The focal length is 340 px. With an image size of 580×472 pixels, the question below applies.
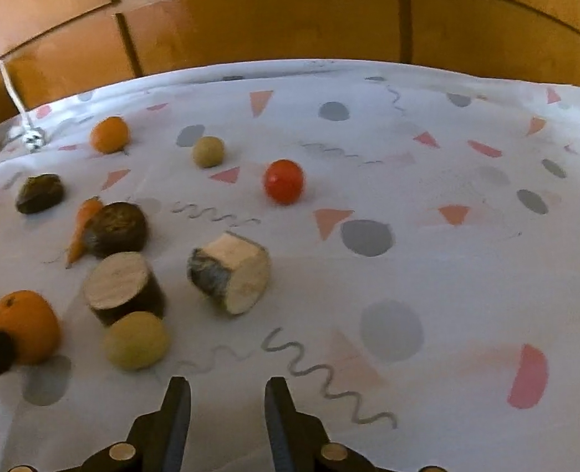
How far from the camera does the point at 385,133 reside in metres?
0.290

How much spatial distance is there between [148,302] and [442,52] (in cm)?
48.9

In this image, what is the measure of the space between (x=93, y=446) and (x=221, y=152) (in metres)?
0.220

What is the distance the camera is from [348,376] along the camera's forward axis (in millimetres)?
127

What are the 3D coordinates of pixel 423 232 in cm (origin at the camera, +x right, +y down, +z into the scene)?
(7.9, -0.4, 19.2)

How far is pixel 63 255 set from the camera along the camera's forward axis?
19.0 cm

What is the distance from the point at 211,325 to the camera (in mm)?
148

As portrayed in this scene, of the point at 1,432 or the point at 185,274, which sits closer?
the point at 1,432

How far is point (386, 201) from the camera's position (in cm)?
21.5

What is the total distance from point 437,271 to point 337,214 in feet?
0.227

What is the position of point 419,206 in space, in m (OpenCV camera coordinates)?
(0.085, -0.022, 0.212)

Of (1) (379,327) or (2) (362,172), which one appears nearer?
(1) (379,327)

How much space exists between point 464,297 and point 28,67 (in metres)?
0.653

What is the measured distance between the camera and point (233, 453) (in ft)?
0.335

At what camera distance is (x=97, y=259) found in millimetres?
185

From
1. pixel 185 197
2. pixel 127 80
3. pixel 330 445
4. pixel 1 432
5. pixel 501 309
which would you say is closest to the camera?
pixel 330 445

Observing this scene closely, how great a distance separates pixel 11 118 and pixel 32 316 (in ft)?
1.895

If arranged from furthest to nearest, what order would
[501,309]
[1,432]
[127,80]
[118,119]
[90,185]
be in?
1. [127,80]
2. [118,119]
3. [90,185]
4. [501,309]
5. [1,432]

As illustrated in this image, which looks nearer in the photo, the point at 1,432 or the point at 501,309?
the point at 1,432

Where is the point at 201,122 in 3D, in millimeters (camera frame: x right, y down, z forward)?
(-82, -114, 317)

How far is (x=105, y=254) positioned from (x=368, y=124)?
0.810 feet

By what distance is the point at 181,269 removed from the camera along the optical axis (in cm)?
17.6

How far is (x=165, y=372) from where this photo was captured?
0.128 metres
